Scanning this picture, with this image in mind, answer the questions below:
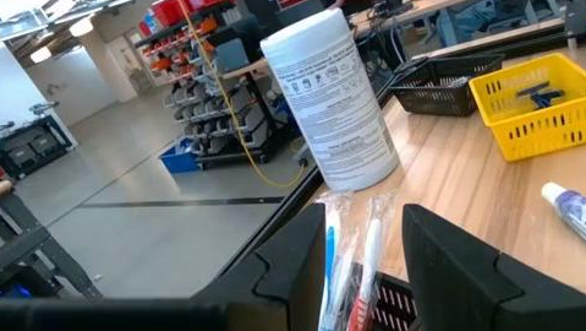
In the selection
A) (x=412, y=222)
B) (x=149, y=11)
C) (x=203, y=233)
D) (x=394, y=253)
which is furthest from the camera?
(x=149, y=11)

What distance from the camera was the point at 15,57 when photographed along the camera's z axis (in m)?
4.62

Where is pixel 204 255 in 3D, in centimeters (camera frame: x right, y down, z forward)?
(-48.5, 50.2, 227.8)

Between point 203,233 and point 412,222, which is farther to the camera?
point 203,233

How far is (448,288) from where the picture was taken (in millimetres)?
73

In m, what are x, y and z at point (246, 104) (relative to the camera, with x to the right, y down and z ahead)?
(-0.358, -0.478, 3.160)

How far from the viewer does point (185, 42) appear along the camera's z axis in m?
2.97

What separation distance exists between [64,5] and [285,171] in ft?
11.60

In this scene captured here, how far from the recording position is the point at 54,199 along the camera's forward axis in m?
4.39

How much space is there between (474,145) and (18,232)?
100.87 inches

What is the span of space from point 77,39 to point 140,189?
7.067ft

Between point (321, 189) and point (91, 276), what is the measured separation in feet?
8.58

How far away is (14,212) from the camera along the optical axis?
2.23 metres

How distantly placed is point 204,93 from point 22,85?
112.58 inches

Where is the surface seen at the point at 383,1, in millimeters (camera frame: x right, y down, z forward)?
(501, -902, 2121)

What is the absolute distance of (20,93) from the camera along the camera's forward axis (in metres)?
4.70

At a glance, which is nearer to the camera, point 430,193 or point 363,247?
point 363,247

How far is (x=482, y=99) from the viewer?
47.6 cm

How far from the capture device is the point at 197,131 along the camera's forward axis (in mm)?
3512

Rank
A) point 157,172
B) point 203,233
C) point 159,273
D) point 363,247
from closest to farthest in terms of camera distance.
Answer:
1. point 363,247
2. point 159,273
3. point 203,233
4. point 157,172

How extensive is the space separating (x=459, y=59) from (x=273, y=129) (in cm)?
270.4

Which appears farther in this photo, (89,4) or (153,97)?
(153,97)

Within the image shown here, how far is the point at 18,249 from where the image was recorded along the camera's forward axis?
2.14 metres
